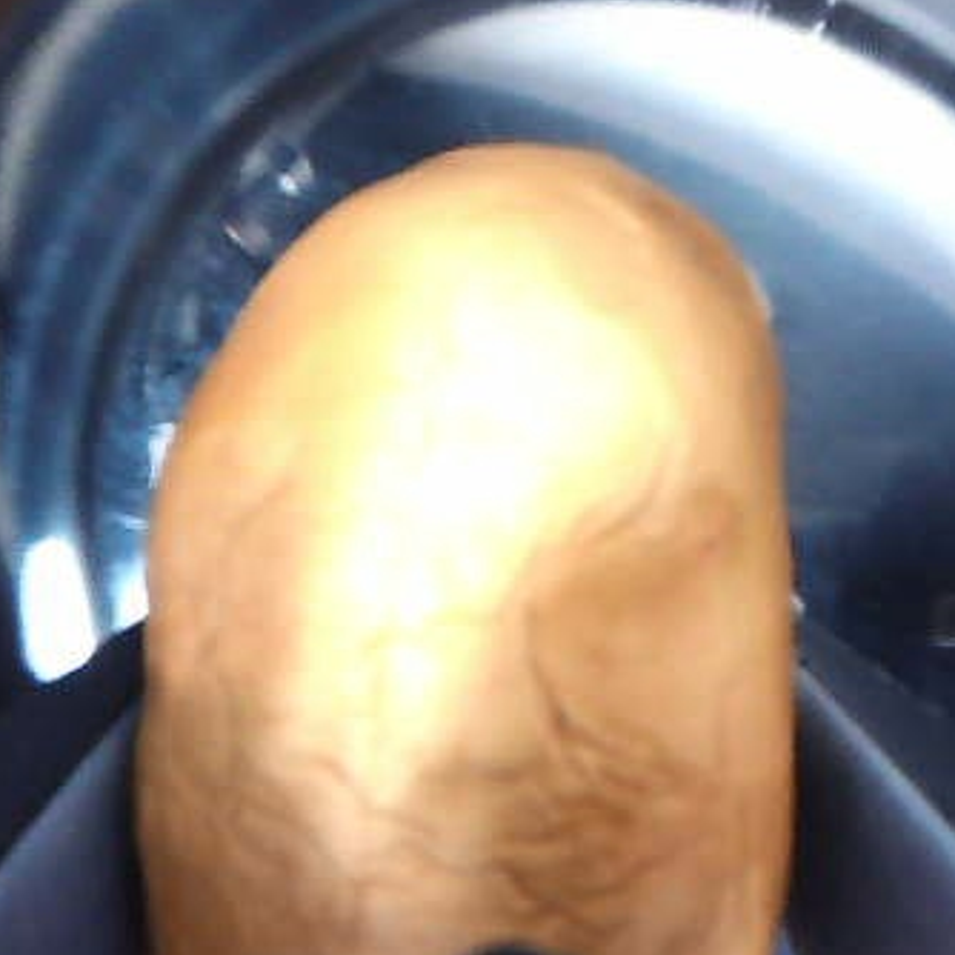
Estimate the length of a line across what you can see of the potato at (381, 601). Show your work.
Physical size ~ 4.8 cm
Endpoints: (150, 601), (790, 601)
Apparent size = 790 - 150 = 640 px
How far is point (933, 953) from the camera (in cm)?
8.7
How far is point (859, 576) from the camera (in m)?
0.181
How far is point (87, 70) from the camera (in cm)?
16.1
